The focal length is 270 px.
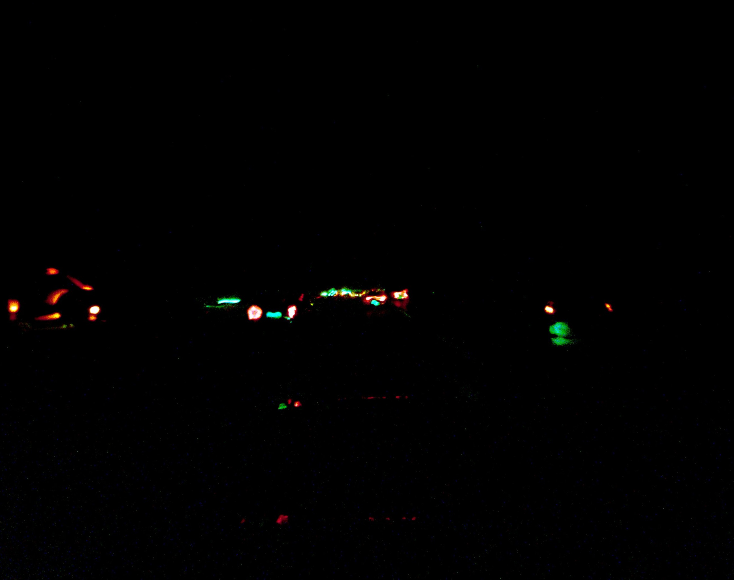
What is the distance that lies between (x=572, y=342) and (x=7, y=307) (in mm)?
10252

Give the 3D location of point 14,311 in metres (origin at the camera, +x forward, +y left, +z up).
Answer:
(5.19, 6.77, -0.42)

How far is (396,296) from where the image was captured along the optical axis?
38081 millimetres

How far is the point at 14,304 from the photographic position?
520cm

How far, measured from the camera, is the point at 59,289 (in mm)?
5996

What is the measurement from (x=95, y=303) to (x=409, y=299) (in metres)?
33.4

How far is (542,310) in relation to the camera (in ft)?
18.9

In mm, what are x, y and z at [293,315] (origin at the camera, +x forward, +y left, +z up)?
(8348, 2391, -800)

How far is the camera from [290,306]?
849 centimetres

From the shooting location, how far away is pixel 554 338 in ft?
17.1

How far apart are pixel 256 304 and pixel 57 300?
13.3ft

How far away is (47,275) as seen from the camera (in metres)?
5.83

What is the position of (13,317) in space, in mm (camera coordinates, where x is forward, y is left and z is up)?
(5155, 6738, -540)

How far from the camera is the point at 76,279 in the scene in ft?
20.9

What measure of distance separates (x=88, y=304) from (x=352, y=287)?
54.7m

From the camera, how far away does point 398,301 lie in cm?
3801
